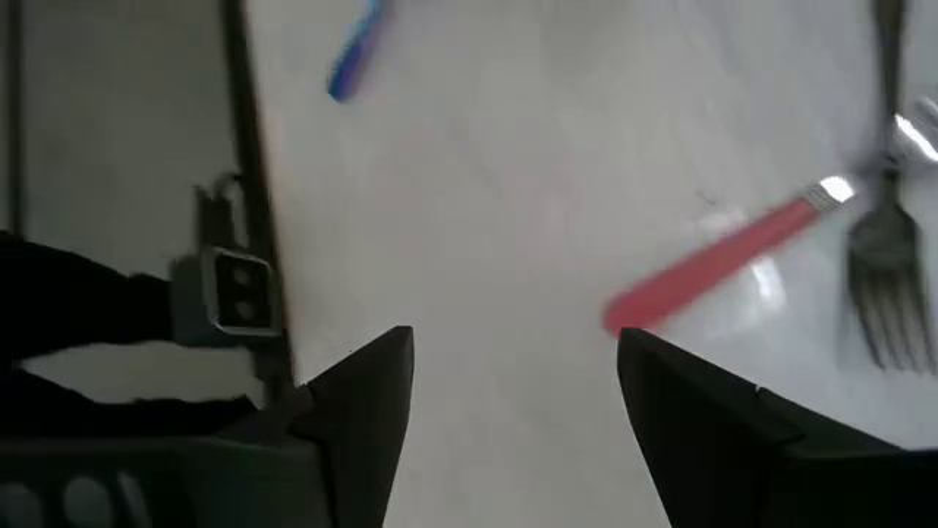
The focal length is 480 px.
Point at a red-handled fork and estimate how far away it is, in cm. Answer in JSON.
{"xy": [720, 264], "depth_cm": 21.3}
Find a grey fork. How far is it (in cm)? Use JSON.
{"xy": [887, 220], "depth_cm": 19.9}
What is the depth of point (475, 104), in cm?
26.3
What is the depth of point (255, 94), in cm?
31.1
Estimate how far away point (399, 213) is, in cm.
26.6
